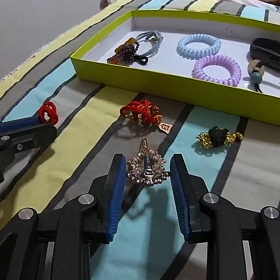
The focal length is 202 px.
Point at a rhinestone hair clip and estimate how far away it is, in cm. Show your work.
Location: (147, 167)
Endpoints: (139, 183), (158, 153)
Apparent size = √((158 - 139)² + (183 - 153)²) = 36 px
Real size ≈ 2.4 cm
Depth = focal length · real size / apparent size = 202 · 2.4 / 36 = 13.5 cm
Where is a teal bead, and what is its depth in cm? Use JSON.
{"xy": [257, 77], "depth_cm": 17.7}
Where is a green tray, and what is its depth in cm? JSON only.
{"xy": [200, 90], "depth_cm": 16.4}
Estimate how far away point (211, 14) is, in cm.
25.1
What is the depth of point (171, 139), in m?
0.161
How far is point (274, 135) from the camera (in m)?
0.145
